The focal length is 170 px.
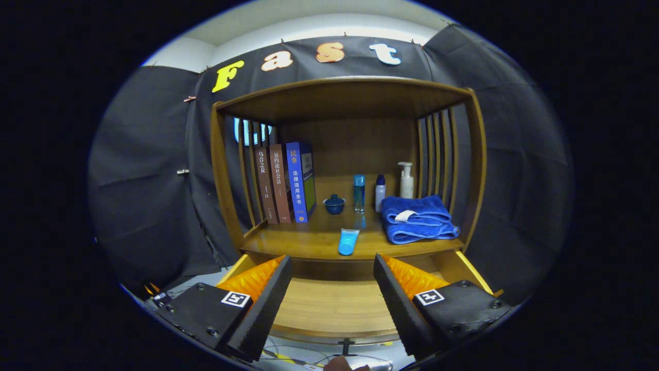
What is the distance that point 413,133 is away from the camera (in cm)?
54.8

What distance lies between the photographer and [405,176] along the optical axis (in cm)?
51.2

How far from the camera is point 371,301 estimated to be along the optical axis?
0.915 feet

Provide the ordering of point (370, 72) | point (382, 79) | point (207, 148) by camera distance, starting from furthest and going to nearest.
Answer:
point (207, 148), point (370, 72), point (382, 79)

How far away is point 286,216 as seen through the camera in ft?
1.610

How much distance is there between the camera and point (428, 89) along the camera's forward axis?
25.8cm

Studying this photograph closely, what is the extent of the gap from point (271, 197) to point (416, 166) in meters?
0.514

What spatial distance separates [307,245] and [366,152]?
0.417 metres

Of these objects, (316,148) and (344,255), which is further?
(316,148)

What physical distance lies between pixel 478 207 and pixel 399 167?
1.198ft

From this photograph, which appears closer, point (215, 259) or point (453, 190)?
point (453, 190)

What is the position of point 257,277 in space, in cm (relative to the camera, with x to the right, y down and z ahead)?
(-5.5, 7.0, 9.7)

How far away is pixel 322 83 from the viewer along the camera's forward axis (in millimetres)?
268

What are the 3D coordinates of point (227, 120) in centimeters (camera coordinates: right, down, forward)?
(-74.8, -57.6, 91.4)

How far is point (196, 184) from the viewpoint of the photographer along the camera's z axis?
1046 millimetres

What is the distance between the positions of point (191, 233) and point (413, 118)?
5.758 ft

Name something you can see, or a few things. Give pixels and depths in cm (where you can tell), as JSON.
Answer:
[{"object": "white pump bottle", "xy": [406, 180], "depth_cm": 51.1}, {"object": "dark cap", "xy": [380, 180], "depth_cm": 52.1}, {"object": "small dark blue lidded cup", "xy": [334, 204], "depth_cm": 52.7}, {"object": "light blue squeeze tube", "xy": [348, 241], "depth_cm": 35.5}, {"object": "clear blue bottle", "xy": [359, 194]}, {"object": "folded blue towel", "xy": [417, 219], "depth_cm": 33.5}]

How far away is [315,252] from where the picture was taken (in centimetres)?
33.2
